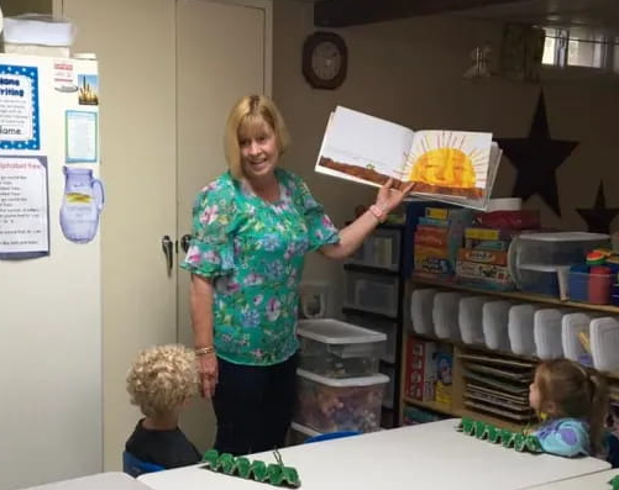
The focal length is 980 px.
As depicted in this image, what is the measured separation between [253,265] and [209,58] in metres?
1.09

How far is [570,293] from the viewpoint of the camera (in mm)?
3806

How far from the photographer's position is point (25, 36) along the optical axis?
3242mm

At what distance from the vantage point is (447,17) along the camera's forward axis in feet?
17.2

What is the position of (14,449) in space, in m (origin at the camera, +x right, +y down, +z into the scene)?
(-1.02, 0.71, 3.29)

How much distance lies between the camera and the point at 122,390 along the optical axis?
3.81 m

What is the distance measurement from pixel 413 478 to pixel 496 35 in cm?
352

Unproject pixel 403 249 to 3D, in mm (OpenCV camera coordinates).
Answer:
(422, 24, 4441)

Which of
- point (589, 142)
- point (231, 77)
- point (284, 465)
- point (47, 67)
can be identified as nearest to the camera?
point (284, 465)

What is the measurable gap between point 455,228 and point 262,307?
1.28 m

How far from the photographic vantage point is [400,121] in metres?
5.13

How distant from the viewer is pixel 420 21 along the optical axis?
5.15 metres

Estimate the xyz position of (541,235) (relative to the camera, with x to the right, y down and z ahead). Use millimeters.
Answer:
(944, -37, 4042)

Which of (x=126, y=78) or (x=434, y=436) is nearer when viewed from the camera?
(x=434, y=436)

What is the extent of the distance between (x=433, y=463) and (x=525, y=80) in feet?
11.2

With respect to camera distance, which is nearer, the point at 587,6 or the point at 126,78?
the point at 126,78

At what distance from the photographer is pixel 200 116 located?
3.97 m

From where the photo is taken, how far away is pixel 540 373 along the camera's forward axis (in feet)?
9.22

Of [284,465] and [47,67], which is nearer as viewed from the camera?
[284,465]

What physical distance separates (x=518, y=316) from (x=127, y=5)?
1945mm

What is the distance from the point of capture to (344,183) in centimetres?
493

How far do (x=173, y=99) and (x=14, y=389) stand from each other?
1.32 metres

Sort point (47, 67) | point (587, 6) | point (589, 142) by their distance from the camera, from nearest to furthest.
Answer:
1. point (47, 67)
2. point (587, 6)
3. point (589, 142)
